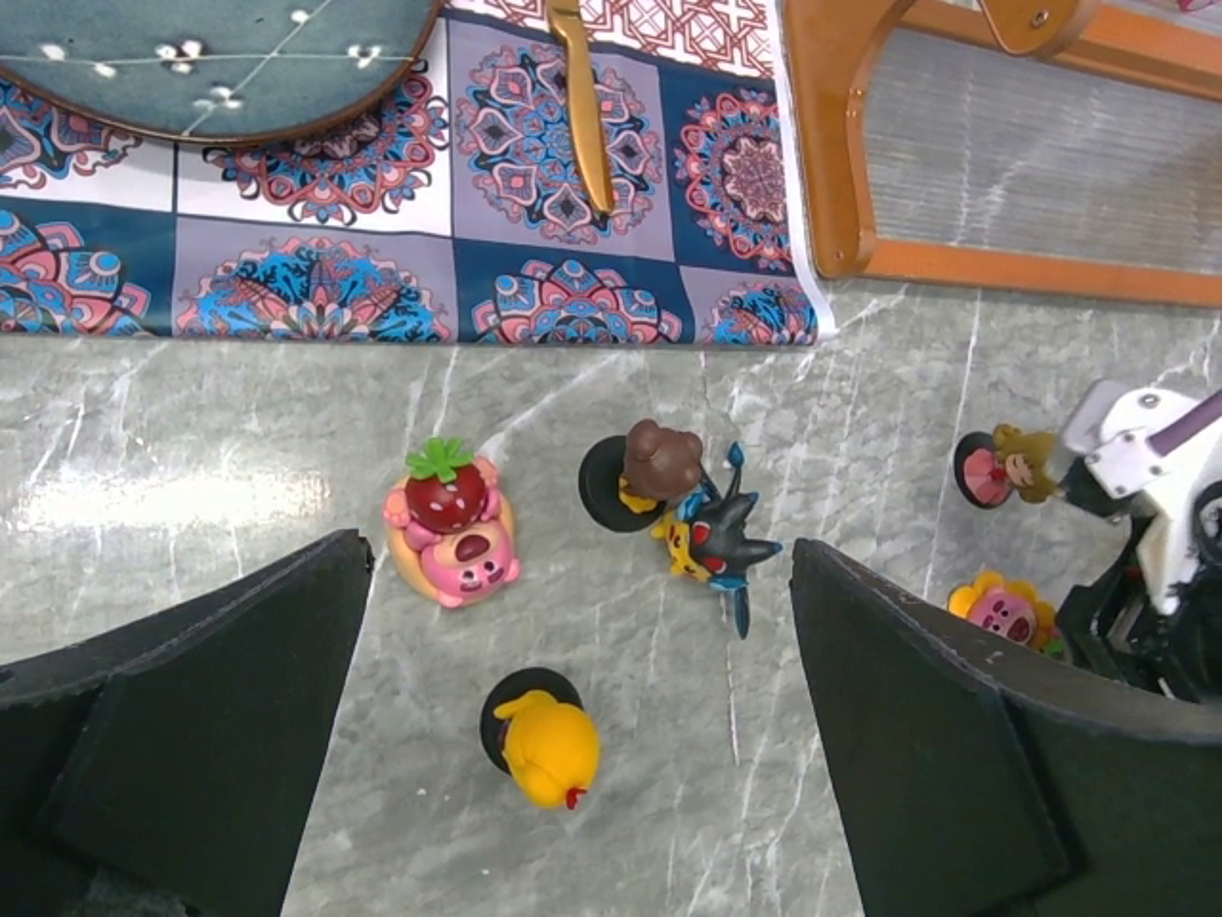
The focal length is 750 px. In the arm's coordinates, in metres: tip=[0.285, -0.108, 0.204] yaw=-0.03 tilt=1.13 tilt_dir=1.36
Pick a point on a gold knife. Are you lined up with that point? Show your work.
Gold knife: at (566, 27)
Where the gripper would land if it went straight down: (445, 587)
Gap right in the picture ≈ 0.047 m
Gap up in the picture ≈ 0.291 m
Picture right, in the arm's axes = (cos(yaw), sin(yaw)) = (cos(-0.03), sin(-0.03)) = (1.000, -0.030)
Picture up, in the arm's axes = (-sin(yaw), cos(yaw)) = (0.030, 1.000)
Move = gap right × picture right + gap up × picture up = 0.047 × (1.000, -0.030) + 0.291 × (0.030, 1.000) = (0.056, 0.290) m
Target = tip + move = (0.285, -0.108) + (0.056, 0.290) = (0.341, 0.182) m
Distance to move = √(0.056² + 0.290²) = 0.295 m
Lined up (within 0.02 m)? 0.295 ≥ 0.02, so no
